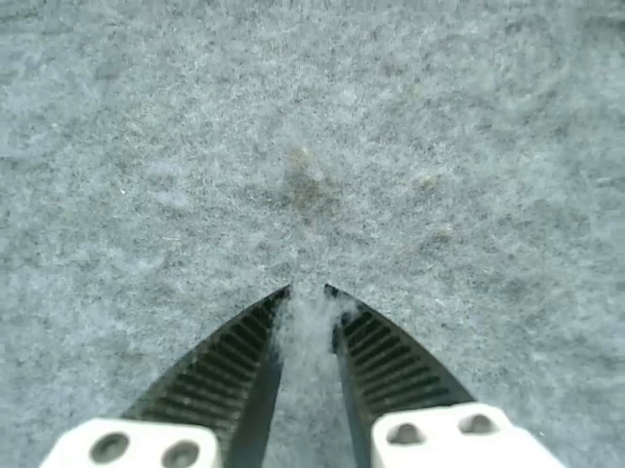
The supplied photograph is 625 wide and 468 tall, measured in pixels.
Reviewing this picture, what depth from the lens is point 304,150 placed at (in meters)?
0.15

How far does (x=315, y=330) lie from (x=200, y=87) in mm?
98

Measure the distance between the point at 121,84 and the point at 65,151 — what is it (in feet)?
0.11

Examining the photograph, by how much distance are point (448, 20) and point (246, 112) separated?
0.08m

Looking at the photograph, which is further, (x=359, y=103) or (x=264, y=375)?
(x=359, y=103)

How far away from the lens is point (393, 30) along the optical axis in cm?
15.9

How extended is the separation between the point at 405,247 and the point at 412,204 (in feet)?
0.05

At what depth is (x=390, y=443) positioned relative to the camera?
0.08 metres

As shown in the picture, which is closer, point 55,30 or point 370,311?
point 370,311

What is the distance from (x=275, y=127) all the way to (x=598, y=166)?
108 mm

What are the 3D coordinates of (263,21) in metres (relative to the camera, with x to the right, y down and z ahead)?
(-0.018, -0.079, 0.164)

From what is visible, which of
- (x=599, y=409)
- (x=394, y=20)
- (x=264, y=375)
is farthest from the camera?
(x=394, y=20)

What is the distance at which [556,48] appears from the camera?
5.95 inches

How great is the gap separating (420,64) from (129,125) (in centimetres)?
10.7

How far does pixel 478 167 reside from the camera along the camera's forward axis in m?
0.15

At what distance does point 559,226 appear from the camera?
0.14 meters

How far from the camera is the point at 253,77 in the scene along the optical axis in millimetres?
161

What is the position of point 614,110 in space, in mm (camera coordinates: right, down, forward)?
(100, -41, 146)

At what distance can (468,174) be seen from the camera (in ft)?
0.48

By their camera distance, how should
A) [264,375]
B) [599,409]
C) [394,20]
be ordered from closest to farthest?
[264,375]
[599,409]
[394,20]

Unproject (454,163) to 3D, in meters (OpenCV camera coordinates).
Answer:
(0.048, -0.024, 0.148)

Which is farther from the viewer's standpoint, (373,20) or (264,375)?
(373,20)

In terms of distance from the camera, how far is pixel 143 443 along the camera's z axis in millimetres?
73
